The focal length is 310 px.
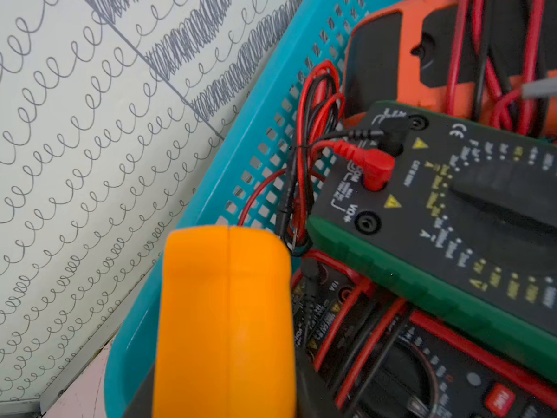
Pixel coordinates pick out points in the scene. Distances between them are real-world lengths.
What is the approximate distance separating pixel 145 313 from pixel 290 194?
10.7 centimetres

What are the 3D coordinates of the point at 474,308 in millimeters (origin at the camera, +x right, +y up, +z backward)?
(66, -31, -122)

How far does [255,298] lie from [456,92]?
14.5 centimetres

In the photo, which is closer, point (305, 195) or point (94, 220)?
point (305, 195)

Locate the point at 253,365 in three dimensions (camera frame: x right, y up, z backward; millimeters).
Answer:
(-6, -31, -68)

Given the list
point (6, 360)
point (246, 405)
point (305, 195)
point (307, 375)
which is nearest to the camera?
point (246, 405)

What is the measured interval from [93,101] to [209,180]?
0.371 ft

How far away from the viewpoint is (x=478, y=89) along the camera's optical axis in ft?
0.51

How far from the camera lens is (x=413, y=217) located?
0.13 meters

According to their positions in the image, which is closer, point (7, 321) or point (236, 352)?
point (236, 352)

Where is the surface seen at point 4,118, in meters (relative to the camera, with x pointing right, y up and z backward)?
(-0.184, 0.057, -0.181)

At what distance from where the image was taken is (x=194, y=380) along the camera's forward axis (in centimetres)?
6.5

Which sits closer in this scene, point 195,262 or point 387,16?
point 195,262

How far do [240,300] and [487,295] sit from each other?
3.67 inches

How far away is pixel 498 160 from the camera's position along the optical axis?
0.467 ft

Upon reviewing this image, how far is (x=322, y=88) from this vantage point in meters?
0.19

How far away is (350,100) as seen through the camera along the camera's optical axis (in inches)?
7.70

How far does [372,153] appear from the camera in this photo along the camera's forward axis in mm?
133

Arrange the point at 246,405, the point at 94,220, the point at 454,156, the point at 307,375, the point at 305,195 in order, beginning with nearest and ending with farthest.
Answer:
1. the point at 246,405
2. the point at 307,375
3. the point at 454,156
4. the point at 305,195
5. the point at 94,220

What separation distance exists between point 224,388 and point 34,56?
0.723ft

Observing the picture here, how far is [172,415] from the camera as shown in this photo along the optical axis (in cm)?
6.4

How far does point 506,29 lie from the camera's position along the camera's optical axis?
0.518 feet

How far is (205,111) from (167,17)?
0.08 metres
